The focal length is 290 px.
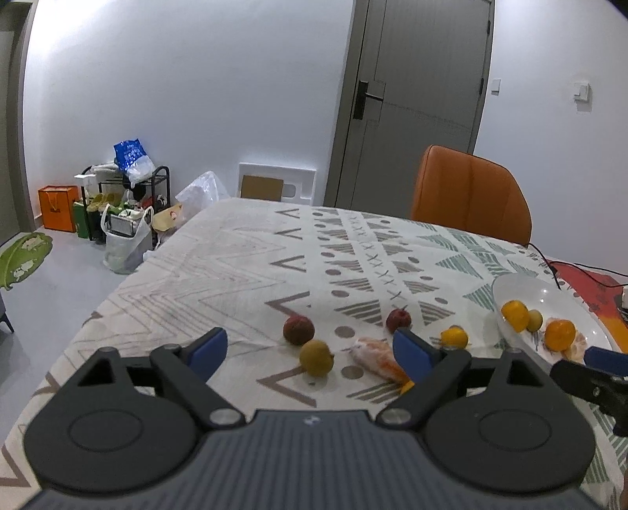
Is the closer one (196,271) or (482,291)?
(196,271)

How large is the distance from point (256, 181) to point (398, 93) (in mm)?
1009

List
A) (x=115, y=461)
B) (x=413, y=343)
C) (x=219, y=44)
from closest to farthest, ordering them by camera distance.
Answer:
1. (x=115, y=461)
2. (x=413, y=343)
3. (x=219, y=44)

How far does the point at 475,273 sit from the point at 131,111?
6.752ft

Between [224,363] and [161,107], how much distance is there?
1.87 metres

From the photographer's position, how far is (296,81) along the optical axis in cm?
144.4

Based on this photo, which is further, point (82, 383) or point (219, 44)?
point (219, 44)

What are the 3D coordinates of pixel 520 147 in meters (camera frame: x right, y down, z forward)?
(1.088, -0.596, 1.144)

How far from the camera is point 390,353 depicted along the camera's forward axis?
225 millimetres

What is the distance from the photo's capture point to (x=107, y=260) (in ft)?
4.75

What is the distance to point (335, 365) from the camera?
23.0 cm

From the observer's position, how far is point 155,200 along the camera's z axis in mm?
1652

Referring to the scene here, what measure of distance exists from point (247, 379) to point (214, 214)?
333 millimetres

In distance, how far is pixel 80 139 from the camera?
150.7 cm

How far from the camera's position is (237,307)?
0.27 metres

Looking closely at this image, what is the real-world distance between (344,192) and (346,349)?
5.308ft

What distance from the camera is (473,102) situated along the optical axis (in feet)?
4.77

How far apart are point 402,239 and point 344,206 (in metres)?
1.39

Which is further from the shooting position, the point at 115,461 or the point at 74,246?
the point at 74,246

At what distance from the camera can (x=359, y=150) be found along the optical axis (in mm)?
1647

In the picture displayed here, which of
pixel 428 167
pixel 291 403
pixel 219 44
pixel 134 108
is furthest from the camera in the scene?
pixel 134 108

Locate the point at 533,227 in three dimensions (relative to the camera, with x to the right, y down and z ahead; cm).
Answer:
(104.4, -16.4, 107.1)

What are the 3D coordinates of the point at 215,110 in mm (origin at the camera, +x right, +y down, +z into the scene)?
(-575, -907, 1516)
